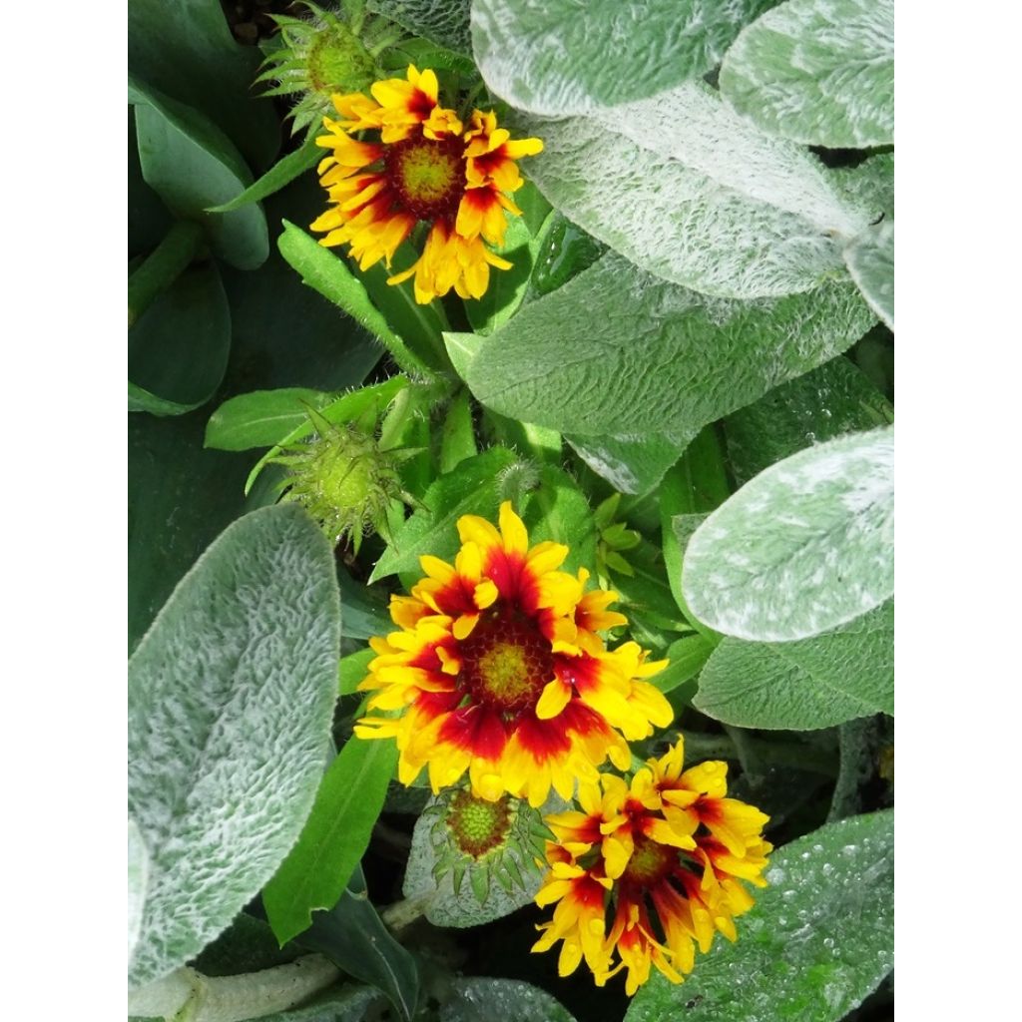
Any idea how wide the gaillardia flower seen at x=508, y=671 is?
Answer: 5.9 centimetres
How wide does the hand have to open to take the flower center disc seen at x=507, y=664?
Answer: 2.1 centimetres
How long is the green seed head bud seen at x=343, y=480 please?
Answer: 3.0 centimetres
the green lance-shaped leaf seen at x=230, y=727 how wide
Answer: 3.9 centimetres
